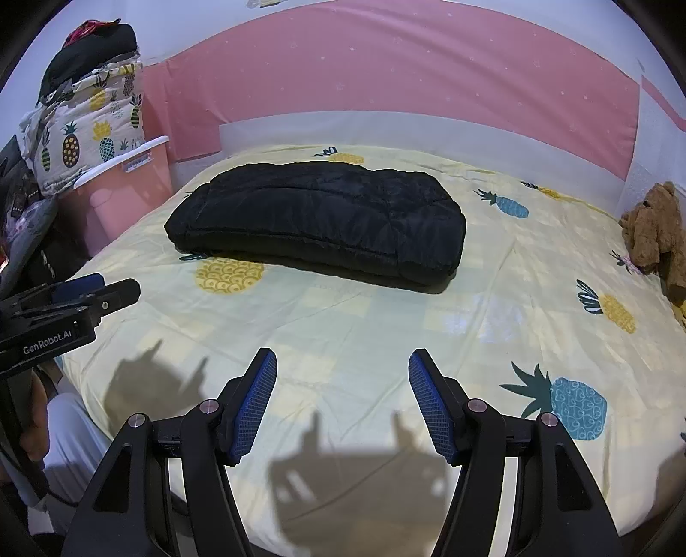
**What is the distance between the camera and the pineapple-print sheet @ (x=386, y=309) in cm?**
Approx. 32.1 centimeters.

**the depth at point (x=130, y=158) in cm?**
Approx. 52.8 centimeters.

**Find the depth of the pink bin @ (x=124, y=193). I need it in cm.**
Approx. 56.3 centimeters.

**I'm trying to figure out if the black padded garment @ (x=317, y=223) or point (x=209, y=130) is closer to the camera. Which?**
The black padded garment @ (x=317, y=223).

